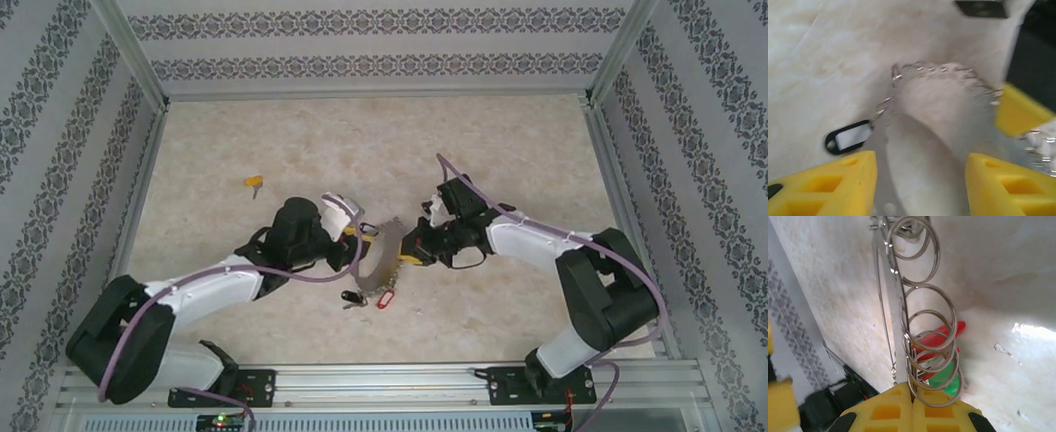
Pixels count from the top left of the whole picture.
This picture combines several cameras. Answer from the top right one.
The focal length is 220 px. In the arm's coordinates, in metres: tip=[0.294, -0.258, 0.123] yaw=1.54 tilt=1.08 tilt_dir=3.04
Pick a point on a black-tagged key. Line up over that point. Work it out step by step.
Black-tagged key: at (848, 137)
Where the gripper would land: (902, 199)
Gap right in the image ≈ -0.053 m
Gap up in the image ≈ 0.049 m
Image right, in the arm's axes = (cos(yaw), sin(yaw)) = (cos(1.54), sin(1.54)) = (0.031, 1.000)
Image up, in the arm's axes = (-sin(yaw), cos(yaw)) = (-1.000, 0.031)
Move = gap right × image right + gap up × image up = -0.053 × (0.031, 1.000) + 0.049 × (-1.000, 0.031) = (-0.051, -0.051) m
Goal = tip + move = (0.294, -0.258) + (-0.051, -0.051) = (0.243, -0.309) m
Length of the move = √((-0.051)² + (-0.051)²) = 0.072 m
Lined up already (within 0.02 m)? 0.072 ≥ 0.02, so no
